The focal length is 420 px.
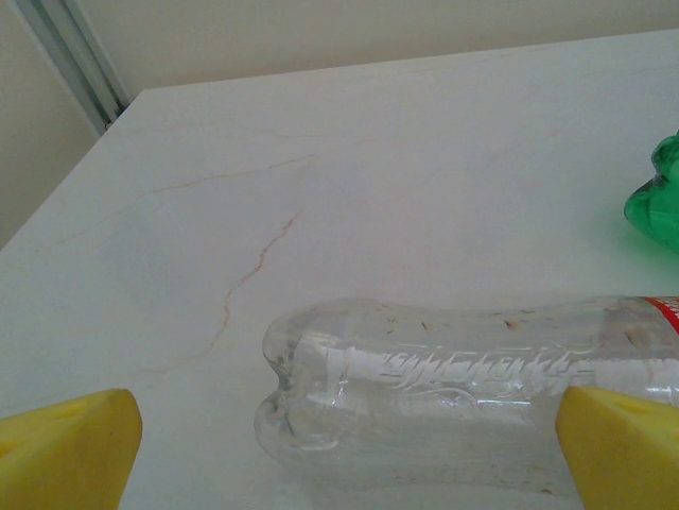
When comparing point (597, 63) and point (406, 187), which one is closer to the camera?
point (406, 187)

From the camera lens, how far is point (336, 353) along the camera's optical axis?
12.6 centimetres

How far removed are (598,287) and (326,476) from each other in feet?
0.480

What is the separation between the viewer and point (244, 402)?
0.586ft

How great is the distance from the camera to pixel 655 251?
0.656 feet

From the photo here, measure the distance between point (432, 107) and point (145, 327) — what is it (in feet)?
0.840

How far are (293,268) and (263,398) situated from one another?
75 mm

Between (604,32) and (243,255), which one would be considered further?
(604,32)

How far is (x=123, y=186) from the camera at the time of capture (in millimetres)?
314

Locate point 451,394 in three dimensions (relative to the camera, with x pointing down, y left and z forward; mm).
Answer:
(39, -31, 117)

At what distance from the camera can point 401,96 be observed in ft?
1.141

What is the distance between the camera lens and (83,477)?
0.076 metres

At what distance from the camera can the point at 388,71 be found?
38.5 cm

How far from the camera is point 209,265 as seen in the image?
0.241m

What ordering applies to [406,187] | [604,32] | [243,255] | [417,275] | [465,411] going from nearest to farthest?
[465,411]
[417,275]
[243,255]
[406,187]
[604,32]

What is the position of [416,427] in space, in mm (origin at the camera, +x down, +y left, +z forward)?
(49, -22, 118)

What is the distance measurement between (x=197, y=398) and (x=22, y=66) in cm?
37.4

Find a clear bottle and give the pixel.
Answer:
(424,372)
